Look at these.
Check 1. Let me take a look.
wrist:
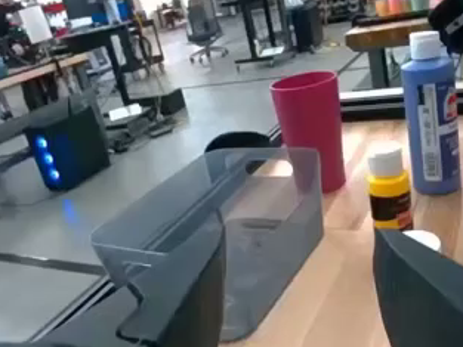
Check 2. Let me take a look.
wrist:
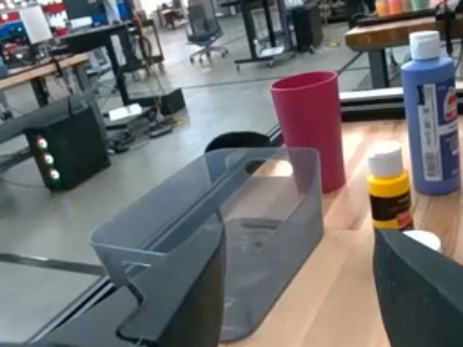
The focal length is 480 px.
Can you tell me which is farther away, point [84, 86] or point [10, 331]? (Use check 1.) It's point [84, 86].
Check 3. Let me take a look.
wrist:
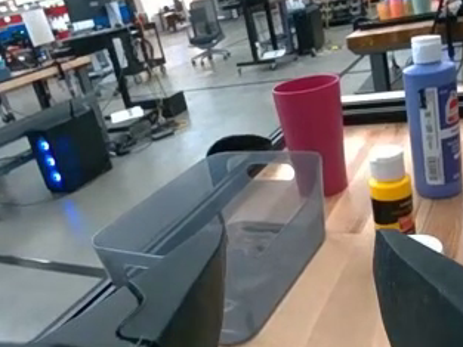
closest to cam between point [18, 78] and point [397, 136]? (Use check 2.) Closer: point [397, 136]
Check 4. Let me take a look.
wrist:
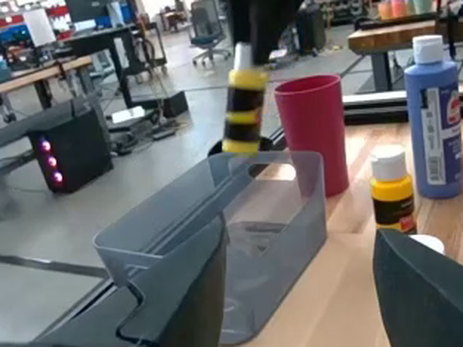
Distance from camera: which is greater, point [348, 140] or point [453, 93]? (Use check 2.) Point [348, 140] is deeper.
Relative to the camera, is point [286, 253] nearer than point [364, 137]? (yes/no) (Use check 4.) Yes
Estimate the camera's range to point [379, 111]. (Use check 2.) Roughly 2.5ft.
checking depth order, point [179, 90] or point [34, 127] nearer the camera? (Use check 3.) Point [34, 127].
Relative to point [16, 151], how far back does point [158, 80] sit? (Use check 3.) Something like 4.8ft.
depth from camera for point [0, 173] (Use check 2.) Estimated at 13.6ft.
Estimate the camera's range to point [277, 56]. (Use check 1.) That's 17.6ft.
